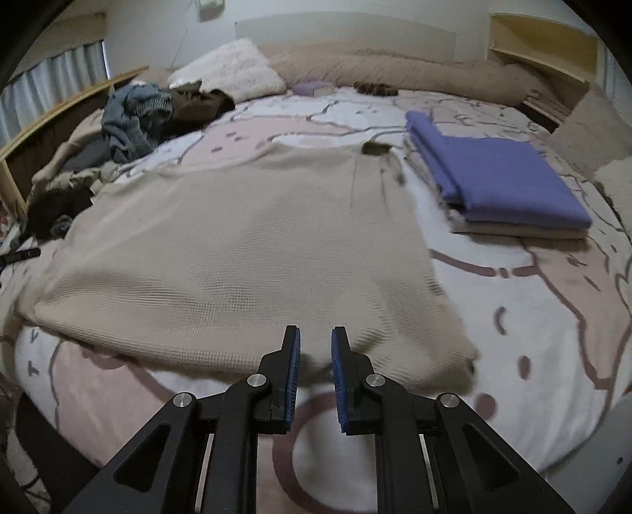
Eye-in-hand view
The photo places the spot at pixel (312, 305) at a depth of 6.6 in.
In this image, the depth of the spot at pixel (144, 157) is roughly 18.0 in.
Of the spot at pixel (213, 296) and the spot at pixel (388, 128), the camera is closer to the spot at pixel (213, 296).
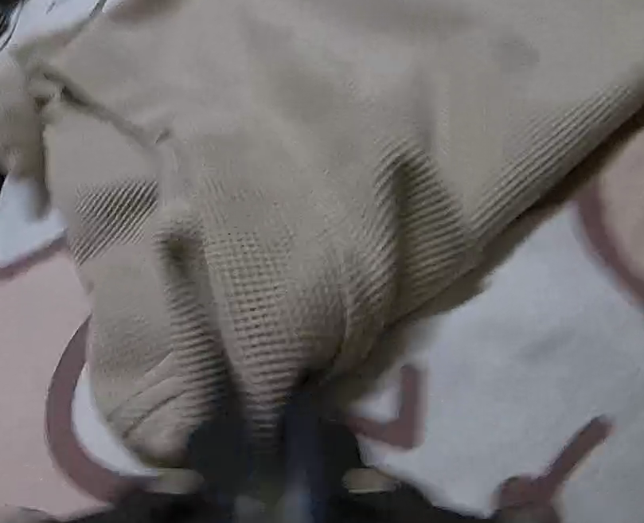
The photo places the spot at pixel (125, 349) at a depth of 5.1 in.
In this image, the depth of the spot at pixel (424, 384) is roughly 5.0 in.
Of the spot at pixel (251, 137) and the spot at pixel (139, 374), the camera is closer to the spot at pixel (139, 374).
